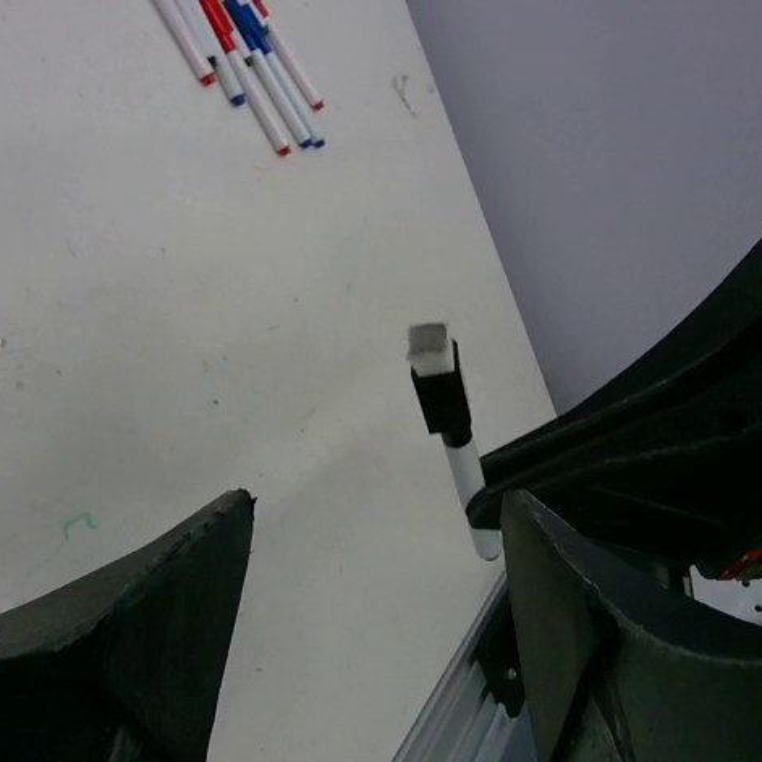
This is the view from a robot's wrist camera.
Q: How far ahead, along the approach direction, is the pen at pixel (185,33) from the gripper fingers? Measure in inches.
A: Approx. 13.4 inches.
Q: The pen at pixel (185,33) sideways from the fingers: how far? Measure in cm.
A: Left by 13.3 centimeters.
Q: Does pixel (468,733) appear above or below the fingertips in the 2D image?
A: Below.
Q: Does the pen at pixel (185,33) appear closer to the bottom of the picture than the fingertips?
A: No.
